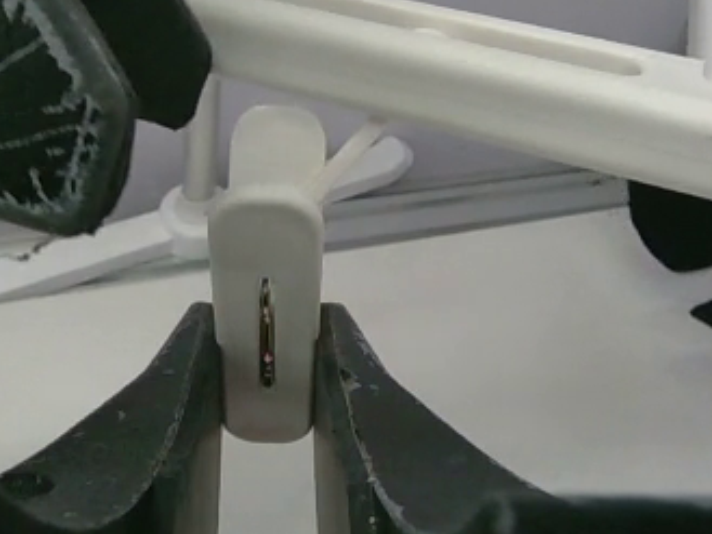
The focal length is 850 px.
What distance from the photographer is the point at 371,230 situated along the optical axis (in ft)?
2.177

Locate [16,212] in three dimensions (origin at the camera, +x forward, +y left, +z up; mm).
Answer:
(66, 27, 4)

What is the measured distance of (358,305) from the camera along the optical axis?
60.7 centimetres

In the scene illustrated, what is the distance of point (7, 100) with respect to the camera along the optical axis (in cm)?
6.2

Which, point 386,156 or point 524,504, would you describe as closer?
point 524,504

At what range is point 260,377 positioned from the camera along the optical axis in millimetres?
121

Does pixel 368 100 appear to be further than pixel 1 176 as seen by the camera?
Yes

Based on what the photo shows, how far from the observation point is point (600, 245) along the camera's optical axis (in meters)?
0.675

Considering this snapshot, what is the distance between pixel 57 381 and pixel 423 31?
47.4 cm

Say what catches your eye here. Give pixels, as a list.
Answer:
- hanger (468,83)

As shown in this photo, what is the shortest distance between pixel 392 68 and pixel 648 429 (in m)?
0.512

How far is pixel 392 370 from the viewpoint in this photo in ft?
1.896

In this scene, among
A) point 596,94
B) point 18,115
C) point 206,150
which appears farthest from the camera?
point 206,150

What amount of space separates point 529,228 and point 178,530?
636mm

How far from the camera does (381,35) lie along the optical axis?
0.387 ft

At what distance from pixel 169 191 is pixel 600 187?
361mm

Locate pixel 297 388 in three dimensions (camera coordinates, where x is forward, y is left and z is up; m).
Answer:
(0.123, 0.009, -0.017)

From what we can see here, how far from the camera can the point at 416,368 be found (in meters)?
0.580
